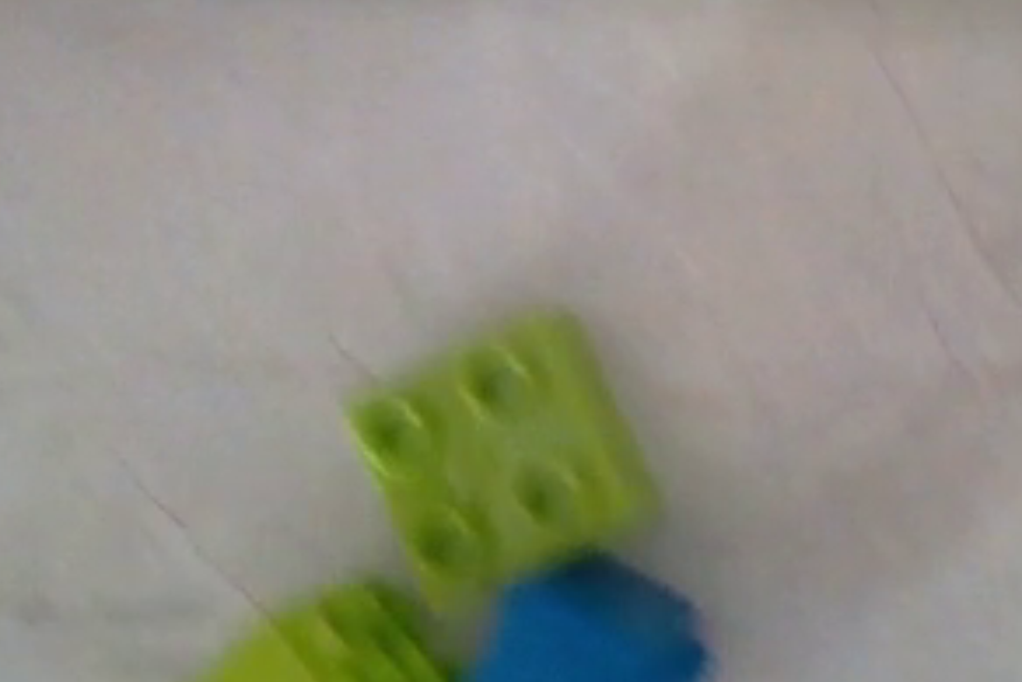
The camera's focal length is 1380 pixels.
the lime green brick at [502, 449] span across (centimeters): 3.3
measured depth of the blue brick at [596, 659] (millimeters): 167
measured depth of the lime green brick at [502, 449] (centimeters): 18.2
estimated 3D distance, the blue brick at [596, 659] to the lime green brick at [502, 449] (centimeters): 3.0
